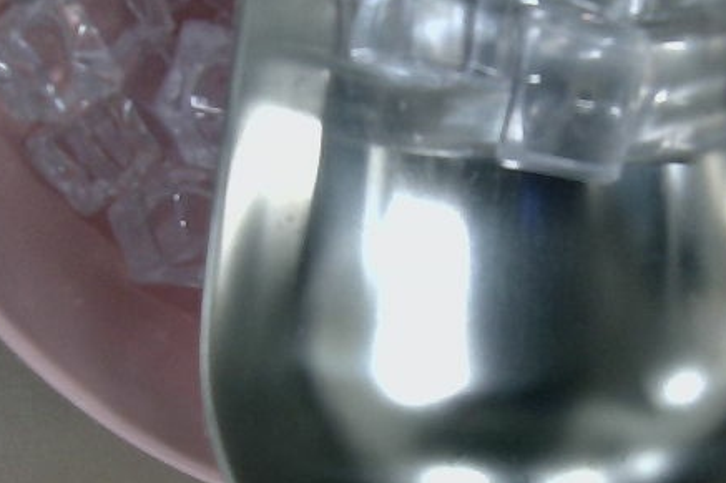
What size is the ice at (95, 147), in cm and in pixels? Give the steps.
Physical span: about 2.3 cm
Endpoints: (51, 184), (136, 113)
Span in the image = sqrt((136 - 51)^2 + (184 - 113)^2) = 111 px
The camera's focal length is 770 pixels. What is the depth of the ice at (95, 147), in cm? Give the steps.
Depth = focal length * physical span / span in the image = 770 * 2.3 / 111 = 16.0 cm
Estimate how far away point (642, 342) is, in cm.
13.6
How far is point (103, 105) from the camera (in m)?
0.155
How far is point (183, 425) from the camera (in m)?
0.144
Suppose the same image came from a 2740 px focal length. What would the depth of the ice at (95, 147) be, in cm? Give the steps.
Depth = focal length * physical span / span in the image = 2740 * 2.3 / 111 = 56.8 cm
